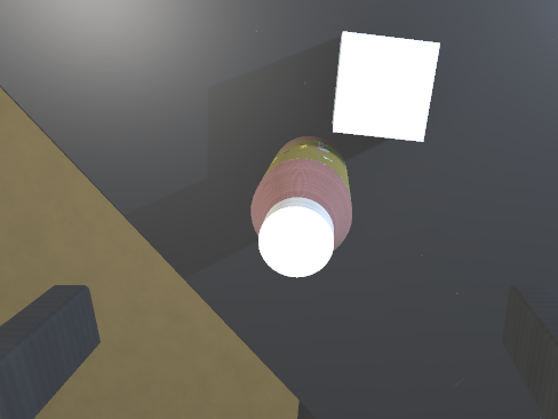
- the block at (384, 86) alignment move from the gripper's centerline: right 0.030 meters / up 0.043 meters
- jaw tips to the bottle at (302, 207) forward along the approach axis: 0.082 meters
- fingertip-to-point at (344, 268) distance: 0.222 meters
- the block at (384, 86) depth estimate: 0.241 meters
